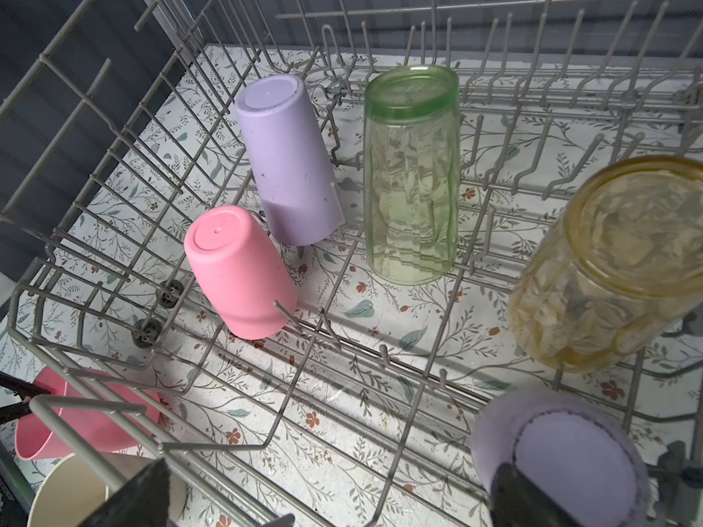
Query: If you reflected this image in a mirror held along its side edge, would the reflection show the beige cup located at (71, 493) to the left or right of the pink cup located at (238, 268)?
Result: right
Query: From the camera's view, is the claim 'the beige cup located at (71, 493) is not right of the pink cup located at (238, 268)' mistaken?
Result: no
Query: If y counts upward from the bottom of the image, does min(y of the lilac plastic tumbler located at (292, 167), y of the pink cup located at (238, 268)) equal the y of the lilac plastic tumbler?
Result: no
